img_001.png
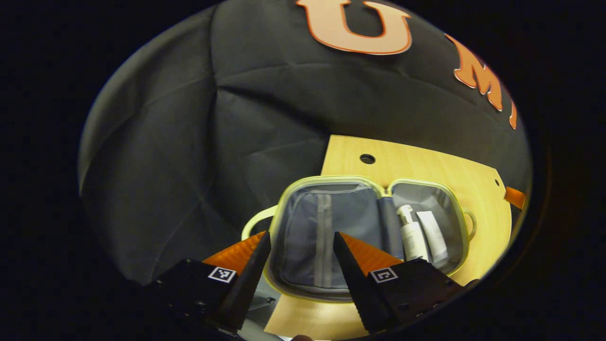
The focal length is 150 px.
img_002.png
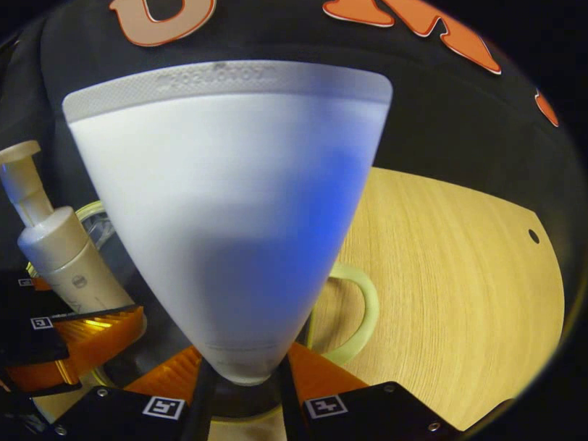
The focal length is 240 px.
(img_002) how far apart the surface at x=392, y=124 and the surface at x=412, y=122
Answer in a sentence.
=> Measured point to point, the surface at x=392, y=124 and the surface at x=412, y=122 are 0.045 m apart.
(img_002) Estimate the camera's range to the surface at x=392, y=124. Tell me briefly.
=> The surface at x=392, y=124 is at a depth of 0.393 m.
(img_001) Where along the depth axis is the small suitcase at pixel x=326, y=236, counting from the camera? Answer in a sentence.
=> Looking through the camera, the small suitcase at pixel x=326, y=236 is about 0.285 m away.
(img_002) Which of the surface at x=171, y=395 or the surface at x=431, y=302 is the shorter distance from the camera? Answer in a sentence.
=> Comparing how far the surface at x=171, y=395 and the surface at x=431, y=302 are from the camera, the nearer is the surface at x=171, y=395.
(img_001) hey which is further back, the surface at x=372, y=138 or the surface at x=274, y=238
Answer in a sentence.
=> Depth comparison of the surface at x=372, y=138 and the surface at x=274, y=238: the farther is the surface at x=372, y=138.
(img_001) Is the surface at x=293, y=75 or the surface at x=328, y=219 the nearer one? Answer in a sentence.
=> Of the two, the surface at x=293, y=75 and the surface at x=328, y=219, the one nearest the camera is the surface at x=328, y=219.
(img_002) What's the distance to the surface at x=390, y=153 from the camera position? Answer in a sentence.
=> From the look of it, the surface at x=390, y=153 is 0.461 m from the camera.
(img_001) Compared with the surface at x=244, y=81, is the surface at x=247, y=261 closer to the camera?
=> yes
